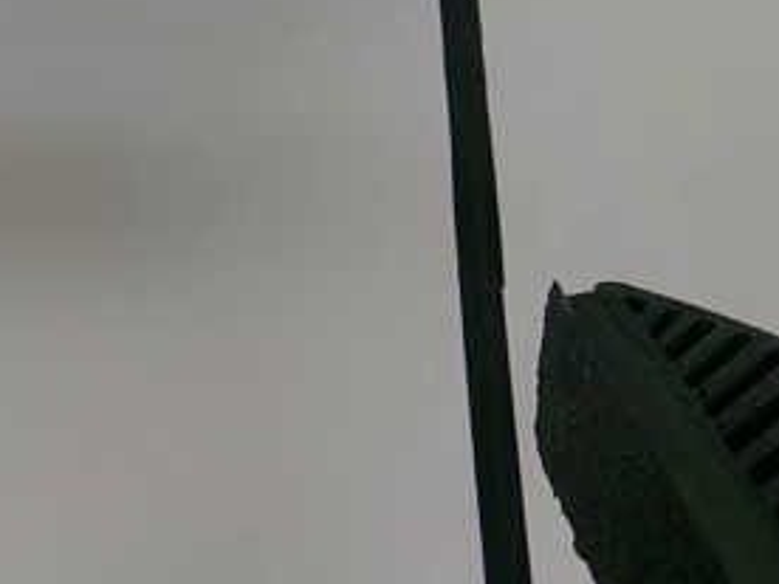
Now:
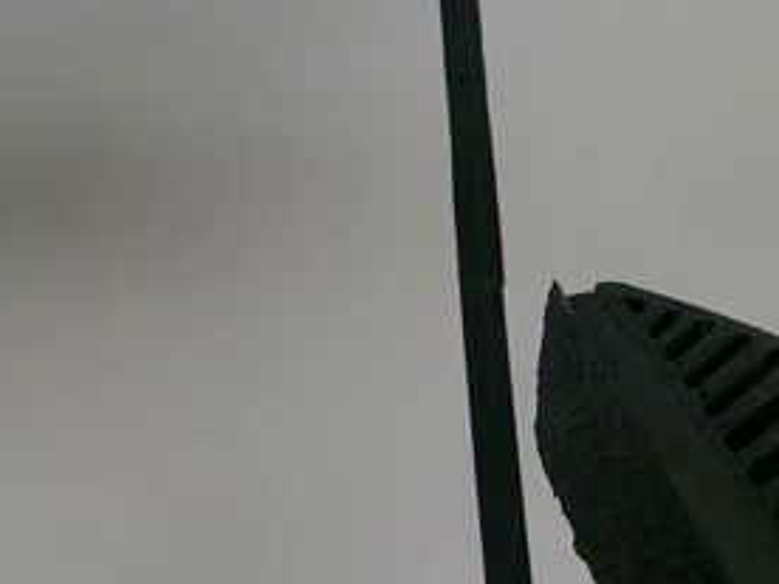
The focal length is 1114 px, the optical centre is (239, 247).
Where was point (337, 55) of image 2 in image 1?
[336, 55]
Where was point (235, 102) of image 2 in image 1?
[235, 103]
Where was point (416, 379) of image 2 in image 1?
[415, 380]
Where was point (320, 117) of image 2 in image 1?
[319, 117]
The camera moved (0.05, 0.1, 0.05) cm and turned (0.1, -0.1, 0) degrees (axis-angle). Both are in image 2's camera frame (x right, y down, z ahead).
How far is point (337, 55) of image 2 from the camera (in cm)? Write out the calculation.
Same point in image 1: (336, 55)
Lens distortion: small
Without the rotation = (336, 55) rotated by (-0.1, 0.1, 0) degrees = (338, 57)
Parallax in y = 57 - 55 = 2 px, too small to triangulate
Depth by eye ≈ 51.6 cm
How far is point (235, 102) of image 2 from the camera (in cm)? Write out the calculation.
Same point in image 1: (235, 103)
Lens distortion: small
Without the rotation = (235, 103) rotated by (-0.1, 0.1, 0) degrees = (237, 105)
Parallax in y = 105 - 102 = 3 px, too small to triangulate
Depth by eye ≈ 50.4 cm
